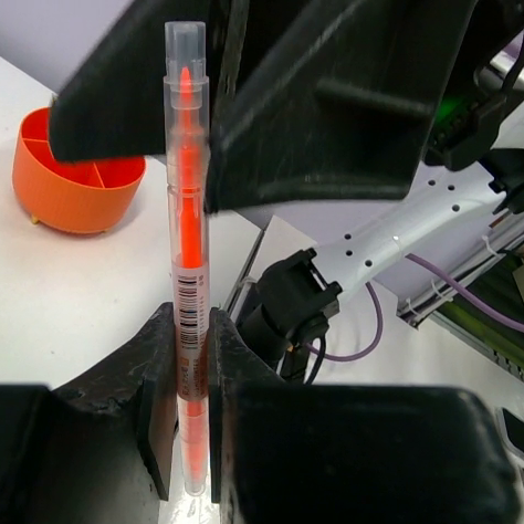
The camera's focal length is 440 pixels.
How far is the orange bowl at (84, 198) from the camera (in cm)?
48.2
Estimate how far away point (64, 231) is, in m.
0.538
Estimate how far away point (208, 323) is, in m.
0.122
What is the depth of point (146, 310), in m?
0.520
